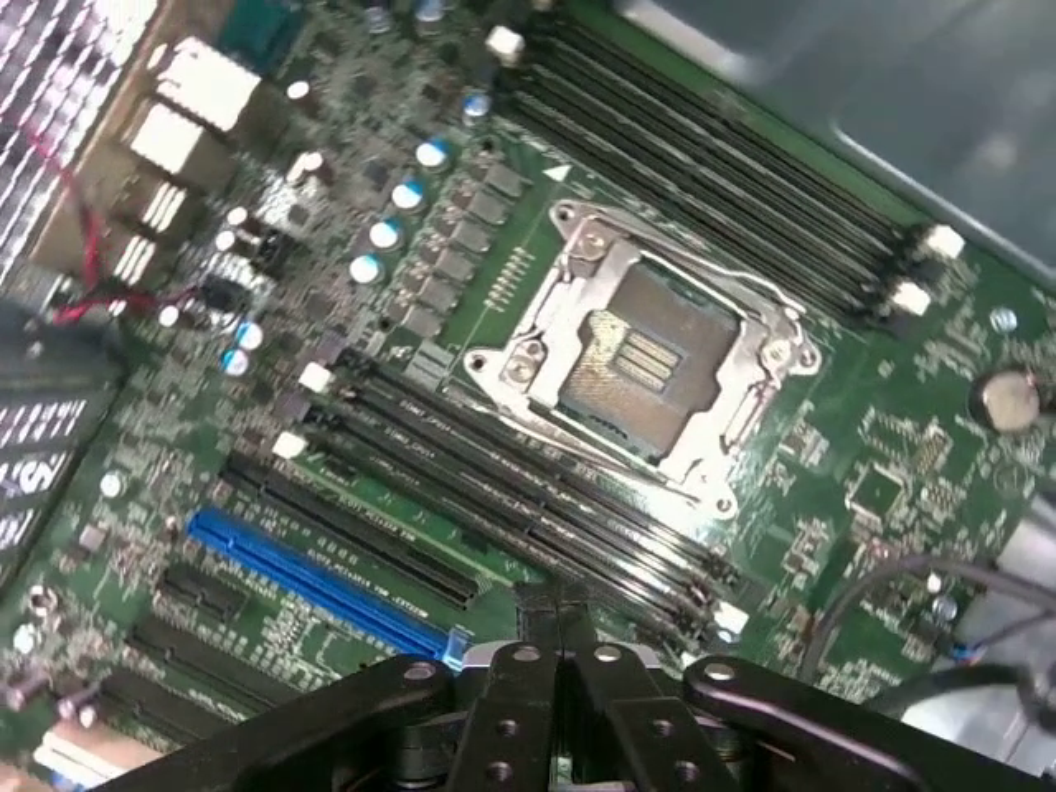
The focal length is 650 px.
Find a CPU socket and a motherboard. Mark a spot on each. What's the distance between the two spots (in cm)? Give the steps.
CPU socket: at (647, 358), depth ≈ 21.4 cm
Motherboard: at (522, 312), depth ≈ 21.3 cm
Difference across the image ≈ 4.4 cm
Depth difference = 21.4 − 21.3 = 0.1 cm
Distance = √(difference across the image² + depth difference²) = √(4.4² + 0.1²) = 4.4 cm
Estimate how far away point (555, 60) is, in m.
0.205
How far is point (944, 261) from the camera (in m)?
0.203
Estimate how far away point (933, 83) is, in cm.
17.0
